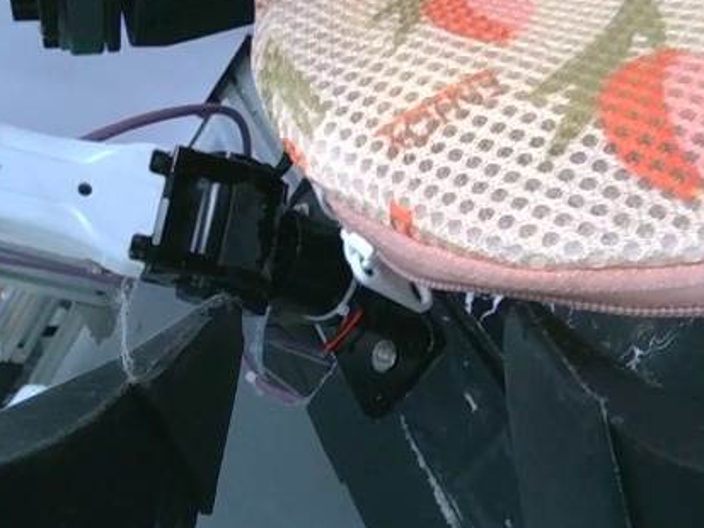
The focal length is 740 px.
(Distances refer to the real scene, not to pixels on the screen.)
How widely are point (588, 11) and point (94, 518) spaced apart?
11.1cm

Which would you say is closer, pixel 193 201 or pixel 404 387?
pixel 193 201

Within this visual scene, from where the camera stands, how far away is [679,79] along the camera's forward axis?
108 millimetres

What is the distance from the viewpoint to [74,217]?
0.38 m

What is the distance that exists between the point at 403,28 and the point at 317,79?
0.02m

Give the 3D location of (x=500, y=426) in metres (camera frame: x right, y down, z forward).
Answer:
(0.077, 0.084, 0.381)

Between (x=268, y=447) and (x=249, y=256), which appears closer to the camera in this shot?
(x=249, y=256)

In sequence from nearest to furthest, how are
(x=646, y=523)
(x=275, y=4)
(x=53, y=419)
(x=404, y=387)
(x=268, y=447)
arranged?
(x=646, y=523) < (x=53, y=419) < (x=275, y=4) < (x=404, y=387) < (x=268, y=447)

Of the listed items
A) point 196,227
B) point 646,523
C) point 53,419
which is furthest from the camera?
point 196,227

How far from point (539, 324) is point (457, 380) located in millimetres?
294

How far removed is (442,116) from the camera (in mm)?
116

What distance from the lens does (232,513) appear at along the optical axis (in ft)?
1.75

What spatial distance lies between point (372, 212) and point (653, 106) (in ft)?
0.15

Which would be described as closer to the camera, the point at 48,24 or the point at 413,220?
the point at 413,220

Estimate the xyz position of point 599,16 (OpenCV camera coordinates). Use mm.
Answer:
(44, -44, 126)

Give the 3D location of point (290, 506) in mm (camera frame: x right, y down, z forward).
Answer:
(-38, 156, 487)

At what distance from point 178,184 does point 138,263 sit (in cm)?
4.5

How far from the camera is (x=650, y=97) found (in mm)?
107

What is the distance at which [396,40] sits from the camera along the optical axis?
13.2 cm

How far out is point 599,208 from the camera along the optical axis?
10.2cm

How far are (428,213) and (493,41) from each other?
0.04 metres

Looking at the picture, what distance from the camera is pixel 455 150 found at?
0.11 meters

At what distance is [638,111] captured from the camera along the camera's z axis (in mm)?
106
